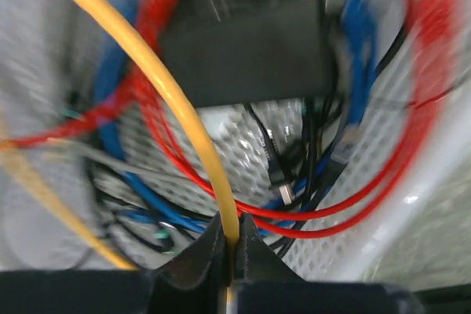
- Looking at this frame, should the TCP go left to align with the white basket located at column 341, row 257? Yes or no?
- No
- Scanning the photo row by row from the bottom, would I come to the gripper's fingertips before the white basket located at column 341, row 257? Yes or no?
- No
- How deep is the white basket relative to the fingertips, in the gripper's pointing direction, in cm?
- Around 1.1 cm
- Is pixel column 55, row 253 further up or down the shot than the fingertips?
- Down
